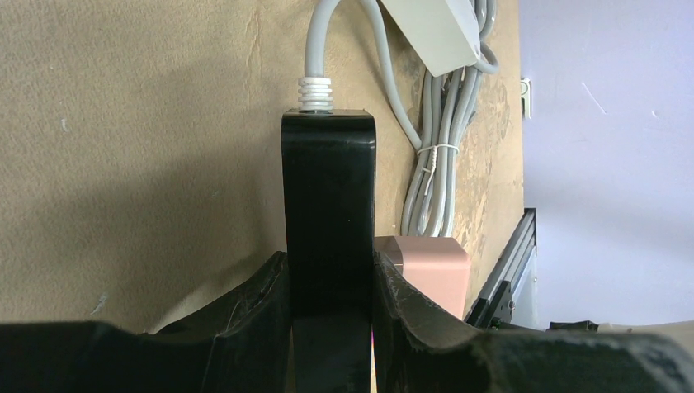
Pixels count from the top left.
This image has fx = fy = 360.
1. I want the depth gap: how far behind point (124,170) is point (460,177)? In centimetres, please. Round it.
It's 24 centimetres deeper.
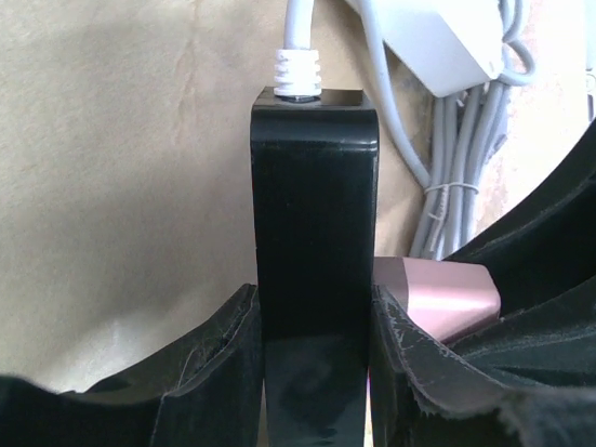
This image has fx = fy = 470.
2. I want the depth gap: how far behind point (344,317) is point (487,91)? In centimetres, please. Round it.
It's 13 centimetres deeper.
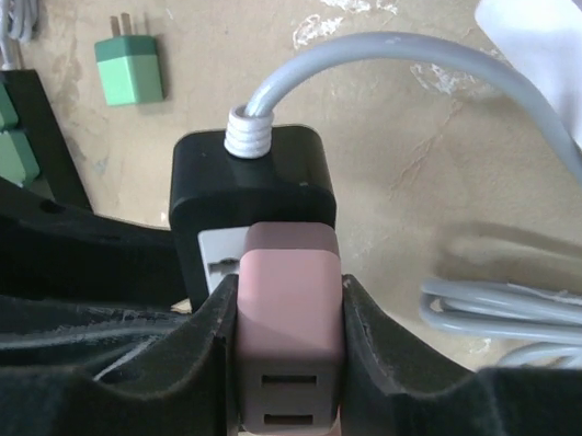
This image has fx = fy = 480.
3. I want the depth gap: how far behind point (237,245) is point (239,52)? In centimetres, please. Round it.
It's 16 centimetres deeper.
